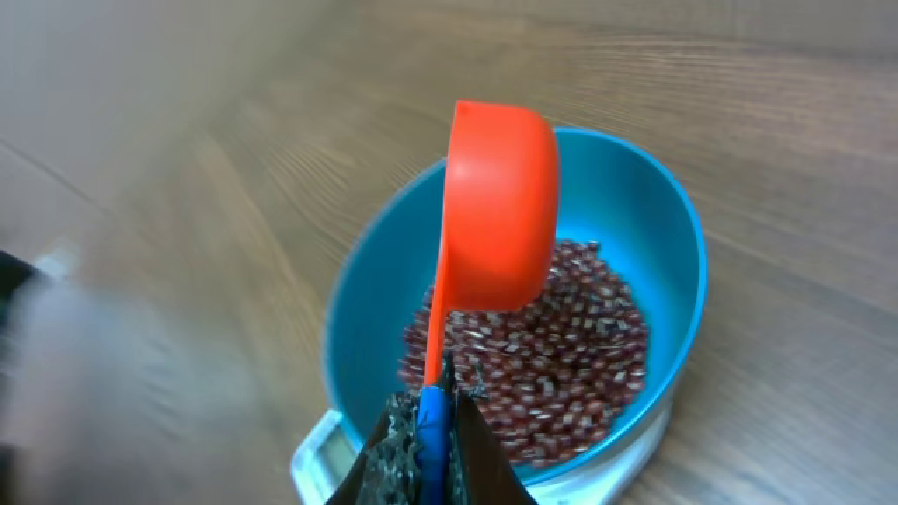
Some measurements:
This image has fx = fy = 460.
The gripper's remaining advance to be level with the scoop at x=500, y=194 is 3.7 cm.
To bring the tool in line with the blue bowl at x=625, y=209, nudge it right.
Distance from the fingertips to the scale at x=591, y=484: 14.1 cm.
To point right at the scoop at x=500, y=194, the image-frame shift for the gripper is up.
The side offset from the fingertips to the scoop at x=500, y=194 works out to 1.3 cm right.
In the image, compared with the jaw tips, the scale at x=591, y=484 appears lower.
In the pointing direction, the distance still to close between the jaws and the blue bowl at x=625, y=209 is 13.5 cm.
